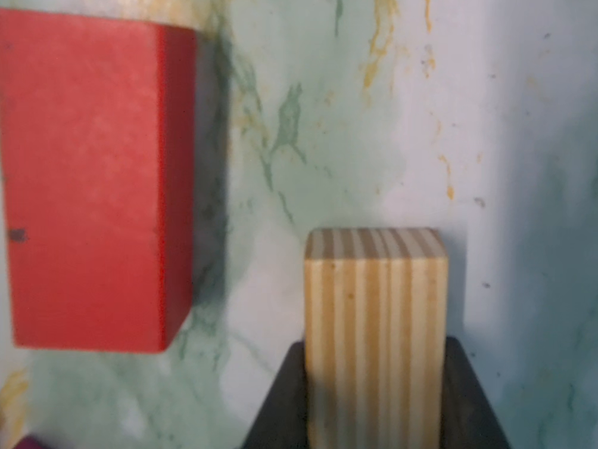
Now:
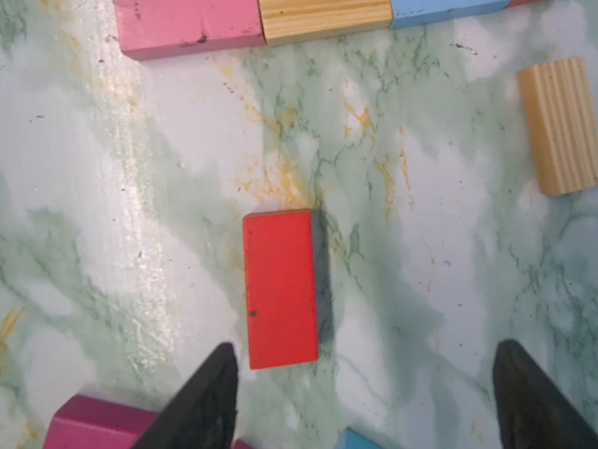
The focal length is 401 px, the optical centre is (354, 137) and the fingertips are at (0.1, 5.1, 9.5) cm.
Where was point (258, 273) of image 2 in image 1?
[35, 150]
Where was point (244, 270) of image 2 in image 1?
[3, 139]
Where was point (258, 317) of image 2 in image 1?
[31, 245]
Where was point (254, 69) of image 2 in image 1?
out of view
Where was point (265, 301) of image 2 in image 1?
[48, 216]
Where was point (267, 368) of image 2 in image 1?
[52, 349]
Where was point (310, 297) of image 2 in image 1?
[160, 226]
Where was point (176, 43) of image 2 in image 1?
out of view
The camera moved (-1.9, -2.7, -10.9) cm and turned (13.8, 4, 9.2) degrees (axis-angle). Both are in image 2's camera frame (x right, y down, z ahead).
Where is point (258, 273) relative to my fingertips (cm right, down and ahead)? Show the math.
Match in image 1: (35, 150)
Lens distortion: small
With the camera's turn undone = (35, 150) rotated by (-13.8, -4, -9.2) degrees = (-18, 314)
Shift in x = -18 − 258 = -276 px
Pixels from centre = -18 − 354 = -372 px
Depth = (focal length × move right − pixels from centre × move ahead) / shift = (401 × (-1.9) − (-372) × (-10.9)) / (-276) = (-761.9 − 4054.8) / (-276) = -4816.7 / (-276) = 17.5 cm
Right of the camera ≈ -4.2 cm
Down from the camera ≈ 5.5 cm
Offset = (right, down, depth) − fingertips = (-4.2, 5.5, 17.5) − (0.1, 5.1, 9.5) = (-4.3, 0.4, 8.0) cm
Would the fingertips close on that exact spot? no
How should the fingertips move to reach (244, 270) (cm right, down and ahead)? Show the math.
Match in image 1: (3, 139)
Lens distortion: small
With the camera's turn undone = (3, 139) rotated by (-13.8, -4, -9.2) degrees = (-56, 308)
Shift in x = -56 − 244 = -300 px
Pixels from centre = -56 − 354 = -410 px
Depth = (focal length × move right − pixels from centre × move ahead) / shift = (401 × (-1.9) − (-410) × (-10.9)) / (-300) = (-761.9 − 4469) / (-300) = -5230.9 / (-300) = 17.4 cm
Right of the camera ≈ -4.8 cm
Down from the camera ≈ 5.4 cm
Offset = (right, down, depth) − fingertips = (-4.8, 5.4, 17.4) − (0.1, 5.1, 9.5) = (-4.9, 0.3, 7.9) cm
Would the fingertips close on that exact spot? no
